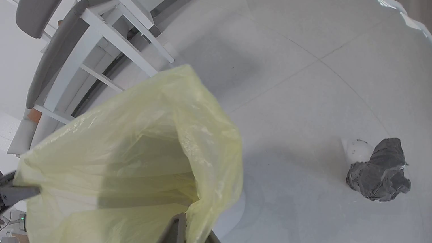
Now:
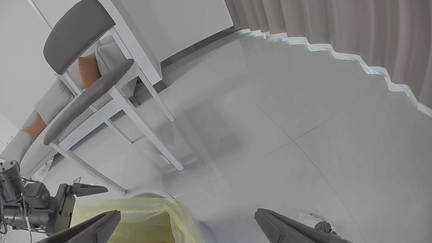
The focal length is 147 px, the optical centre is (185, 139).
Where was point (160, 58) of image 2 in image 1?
[148, 8]
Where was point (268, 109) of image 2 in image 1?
[283, 30]
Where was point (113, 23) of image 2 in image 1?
out of view
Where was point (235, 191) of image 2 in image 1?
[259, 121]
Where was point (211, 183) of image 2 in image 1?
[228, 116]
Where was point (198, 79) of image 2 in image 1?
[195, 17]
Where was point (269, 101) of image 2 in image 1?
[282, 23]
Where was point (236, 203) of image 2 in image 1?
[262, 134]
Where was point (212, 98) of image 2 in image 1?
[214, 30]
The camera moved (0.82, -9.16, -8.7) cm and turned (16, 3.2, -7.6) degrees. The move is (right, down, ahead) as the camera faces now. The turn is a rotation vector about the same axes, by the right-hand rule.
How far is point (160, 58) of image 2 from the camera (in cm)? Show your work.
Match in image 1: (148, 8)
Lens distortion: too large to triangulate
Depth ≈ 175.8 cm
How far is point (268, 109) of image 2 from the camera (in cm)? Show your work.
Match in image 1: (283, 30)
Lens distortion: too large to triangulate
Depth ≈ 60.4 cm
